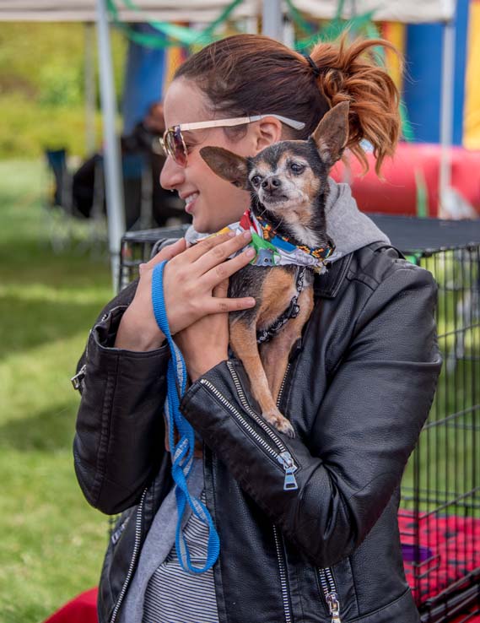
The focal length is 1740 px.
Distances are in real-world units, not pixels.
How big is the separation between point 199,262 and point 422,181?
1275 cm

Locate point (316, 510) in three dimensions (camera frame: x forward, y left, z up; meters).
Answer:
(2.76, -0.12, -0.31)

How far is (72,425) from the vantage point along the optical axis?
10016mm

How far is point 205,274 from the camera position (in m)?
2.95

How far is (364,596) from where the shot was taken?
9.71 feet

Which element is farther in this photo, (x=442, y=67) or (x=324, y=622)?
(x=442, y=67)

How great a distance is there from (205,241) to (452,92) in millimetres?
18626

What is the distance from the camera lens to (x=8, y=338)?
1395 cm

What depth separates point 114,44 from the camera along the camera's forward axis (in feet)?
189

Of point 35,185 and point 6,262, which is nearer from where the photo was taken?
point 6,262

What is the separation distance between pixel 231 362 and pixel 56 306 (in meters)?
13.3

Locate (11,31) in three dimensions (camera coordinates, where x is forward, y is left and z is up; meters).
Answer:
(63.72, 8.35, 10.21)

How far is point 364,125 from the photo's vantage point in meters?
3.26

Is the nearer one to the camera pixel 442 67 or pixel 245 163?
pixel 245 163

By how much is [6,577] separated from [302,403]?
389 centimetres

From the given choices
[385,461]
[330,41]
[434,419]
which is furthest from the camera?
[434,419]

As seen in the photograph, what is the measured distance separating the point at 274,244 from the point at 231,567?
22.0 inches

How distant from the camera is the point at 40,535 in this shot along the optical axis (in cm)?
751

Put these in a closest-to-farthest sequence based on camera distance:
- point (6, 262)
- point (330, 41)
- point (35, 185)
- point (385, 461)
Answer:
point (385, 461)
point (330, 41)
point (6, 262)
point (35, 185)

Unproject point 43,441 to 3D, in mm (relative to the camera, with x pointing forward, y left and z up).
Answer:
(9602, 1082, -713)

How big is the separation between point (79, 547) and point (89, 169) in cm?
1328

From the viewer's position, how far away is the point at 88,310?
15.9m

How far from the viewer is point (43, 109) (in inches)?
2500
